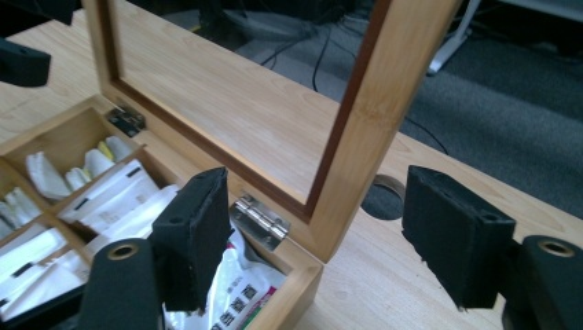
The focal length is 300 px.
The hinge @ <256, 219> measures 0.018m across.
The hinge @ <256, 219> sits 0.180m from the camera.
